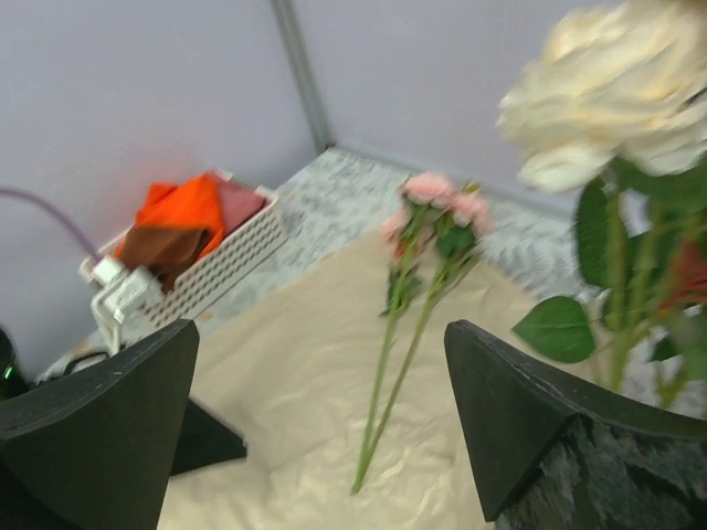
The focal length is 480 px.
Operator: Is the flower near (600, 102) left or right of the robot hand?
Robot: right
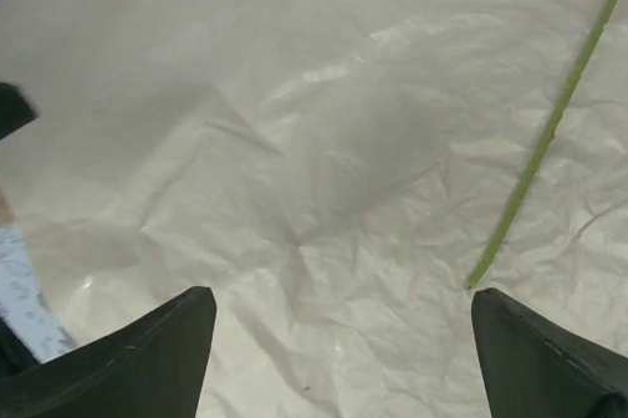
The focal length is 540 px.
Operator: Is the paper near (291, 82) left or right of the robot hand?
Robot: left
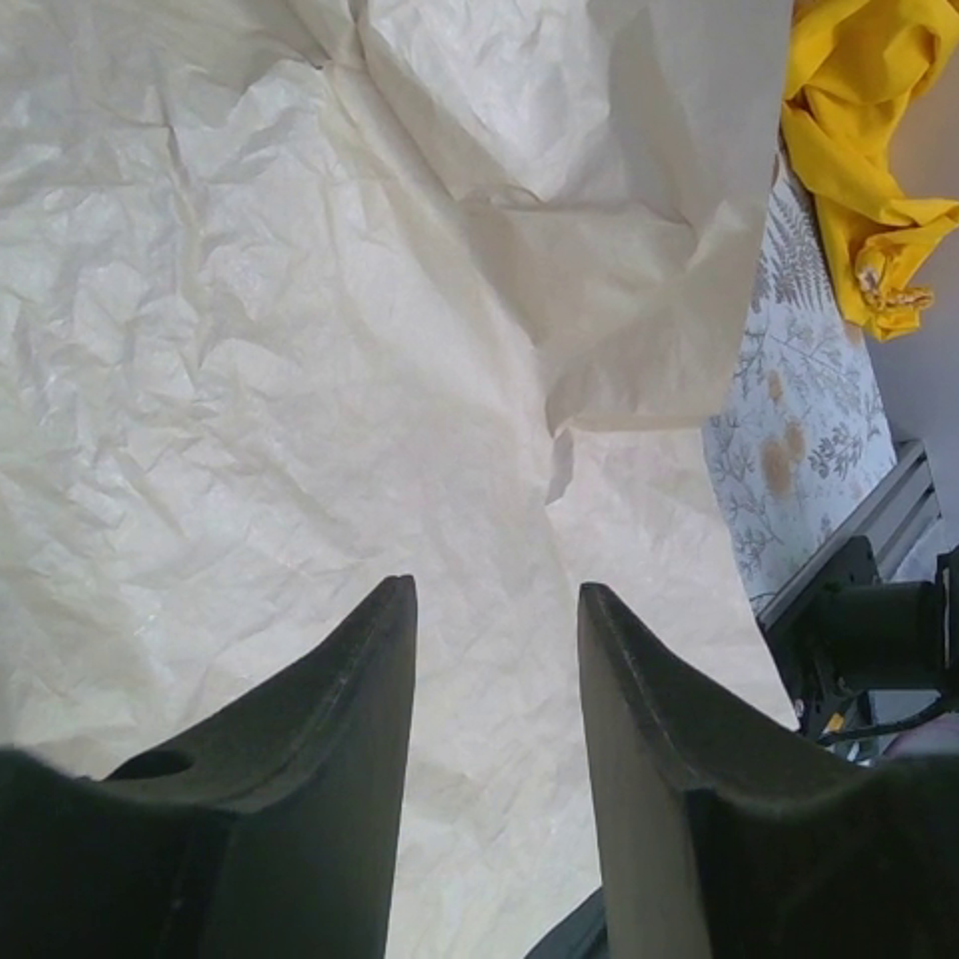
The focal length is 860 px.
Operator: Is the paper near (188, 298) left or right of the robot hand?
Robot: left
